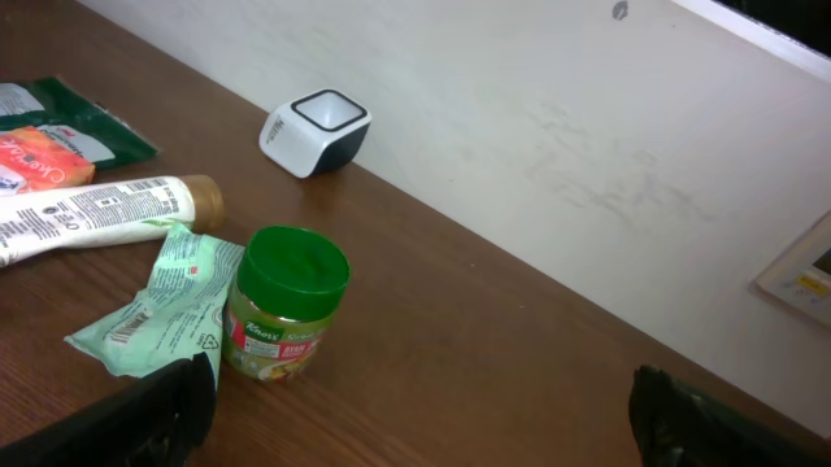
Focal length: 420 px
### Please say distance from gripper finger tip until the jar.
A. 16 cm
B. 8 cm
A

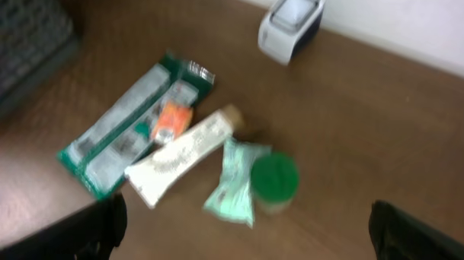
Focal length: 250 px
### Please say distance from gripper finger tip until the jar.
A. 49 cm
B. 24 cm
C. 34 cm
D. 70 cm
B

